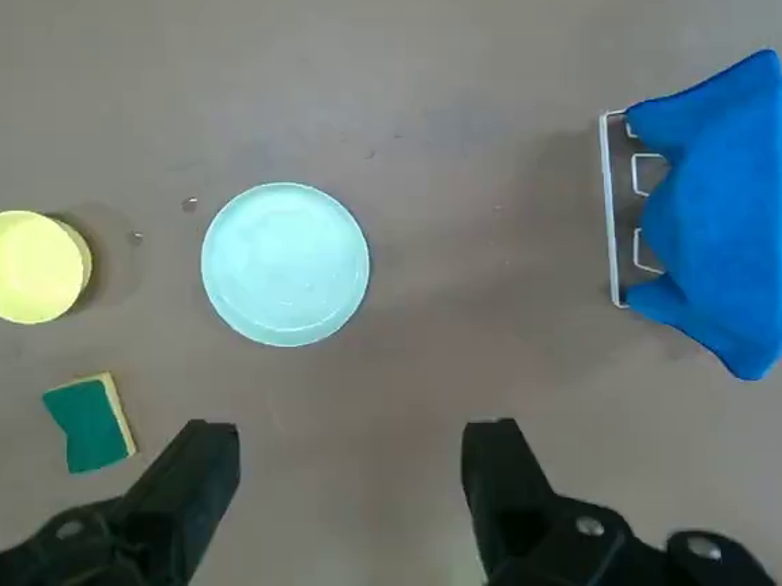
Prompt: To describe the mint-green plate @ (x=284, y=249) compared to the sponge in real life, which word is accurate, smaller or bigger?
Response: bigger

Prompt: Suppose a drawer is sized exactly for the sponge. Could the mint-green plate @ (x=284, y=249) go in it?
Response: no

